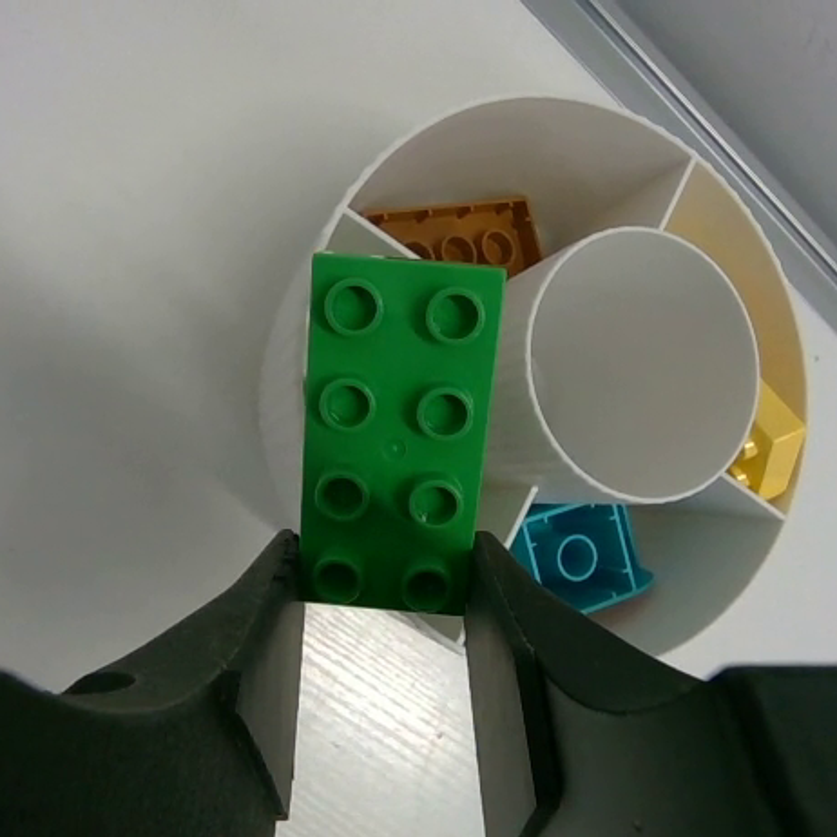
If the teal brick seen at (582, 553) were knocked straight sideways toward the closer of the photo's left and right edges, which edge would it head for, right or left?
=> right
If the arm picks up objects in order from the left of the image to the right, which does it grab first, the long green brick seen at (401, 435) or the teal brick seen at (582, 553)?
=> the long green brick
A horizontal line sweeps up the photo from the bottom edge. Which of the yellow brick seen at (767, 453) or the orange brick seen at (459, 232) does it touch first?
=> the yellow brick
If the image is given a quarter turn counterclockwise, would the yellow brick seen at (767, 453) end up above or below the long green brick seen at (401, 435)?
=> above
